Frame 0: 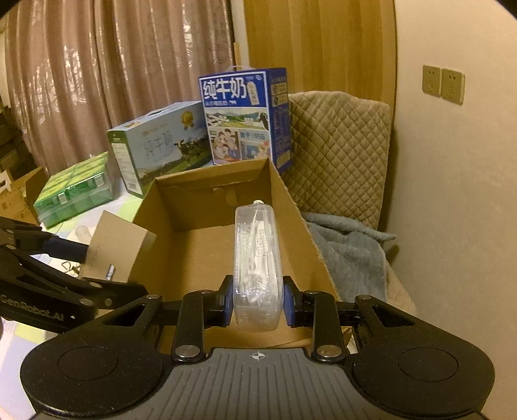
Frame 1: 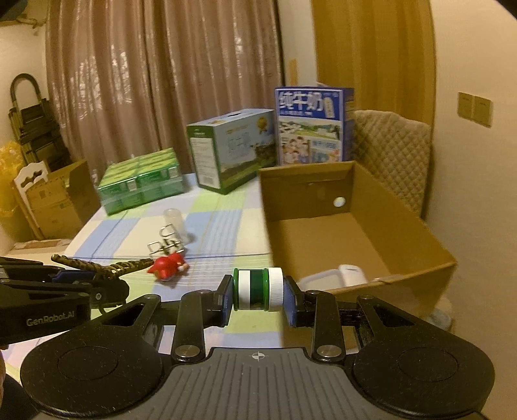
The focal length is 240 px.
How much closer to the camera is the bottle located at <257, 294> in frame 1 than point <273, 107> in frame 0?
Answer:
0.393 metres
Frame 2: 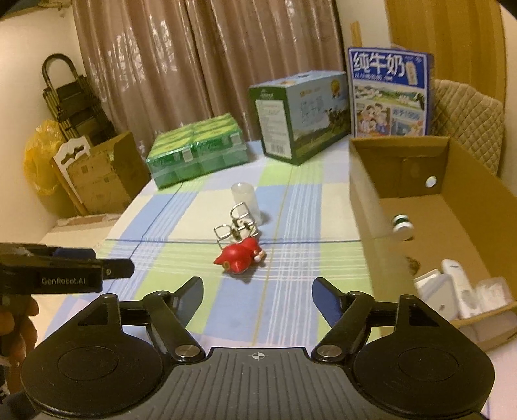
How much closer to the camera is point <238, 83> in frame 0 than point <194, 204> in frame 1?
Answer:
0.144 metres
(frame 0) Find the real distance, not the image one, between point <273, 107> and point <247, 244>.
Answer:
0.477 metres
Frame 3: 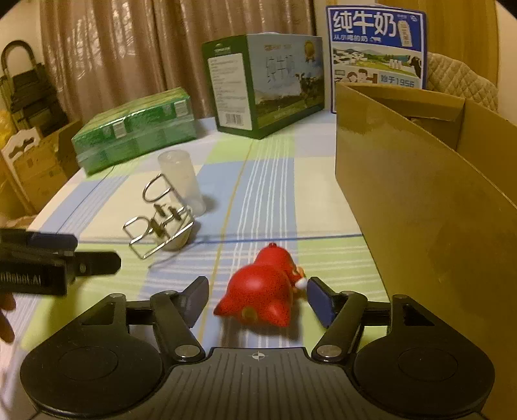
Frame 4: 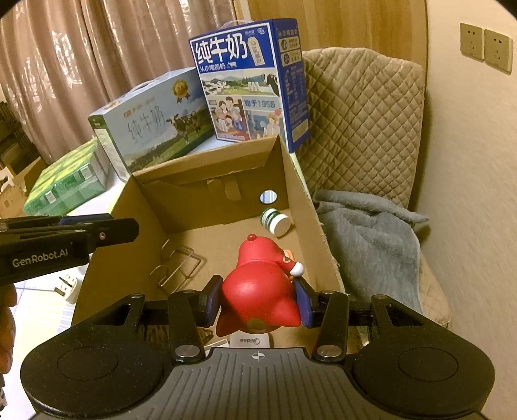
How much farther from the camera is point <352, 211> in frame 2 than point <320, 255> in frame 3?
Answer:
0.207 metres
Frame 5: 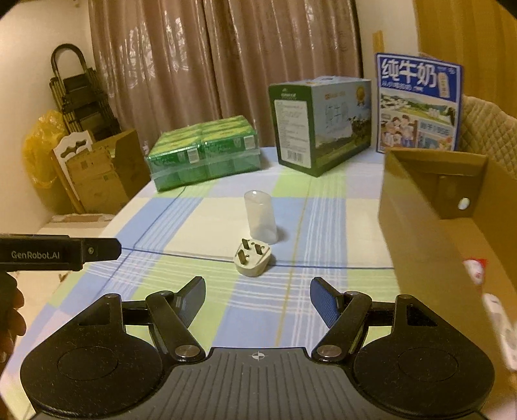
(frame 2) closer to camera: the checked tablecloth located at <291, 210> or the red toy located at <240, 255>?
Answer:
The red toy
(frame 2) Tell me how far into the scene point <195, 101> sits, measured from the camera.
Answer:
1.500 metres
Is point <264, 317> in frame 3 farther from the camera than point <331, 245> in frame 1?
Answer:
Nope
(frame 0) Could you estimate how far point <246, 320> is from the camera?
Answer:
0.125 metres
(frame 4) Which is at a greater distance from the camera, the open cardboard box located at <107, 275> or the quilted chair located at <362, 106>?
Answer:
The quilted chair
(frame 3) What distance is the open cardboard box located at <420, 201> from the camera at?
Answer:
0.114 metres
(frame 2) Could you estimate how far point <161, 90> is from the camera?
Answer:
1.446 metres
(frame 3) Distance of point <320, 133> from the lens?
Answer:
0.442 metres
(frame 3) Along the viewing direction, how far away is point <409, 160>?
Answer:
0.119 metres
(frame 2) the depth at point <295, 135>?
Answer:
0.542 metres
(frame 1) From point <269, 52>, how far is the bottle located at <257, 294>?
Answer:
1.617 metres
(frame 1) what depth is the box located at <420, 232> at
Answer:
0.282 metres
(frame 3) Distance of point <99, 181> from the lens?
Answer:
0.402 metres
